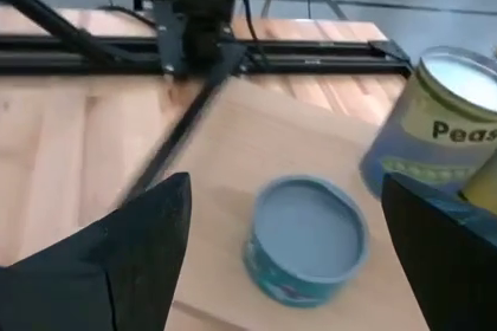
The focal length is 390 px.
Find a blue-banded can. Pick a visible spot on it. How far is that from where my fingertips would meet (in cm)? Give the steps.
Where the fingertips would meet: pixel (293, 185), depth ≈ 10.9 cm
Blue-banded can: pixel (465, 102), depth ≈ 20.6 cm
Ahead = object depth - fingertip depth = 20.6 - 10.9 = 9.7 cm
Right of the fingertips ≈ 10.3 cm
Down from the fingertips ≈ -2.8 cm
Straight-line distance = sqrt(ahead^2 + right^2 + down^2) = sqrt(9.7^2 + 10.3^2 + (-2.8)^2) = 14.4 cm
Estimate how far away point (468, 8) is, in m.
3.418
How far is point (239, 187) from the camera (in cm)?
26.4
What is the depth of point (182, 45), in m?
0.571
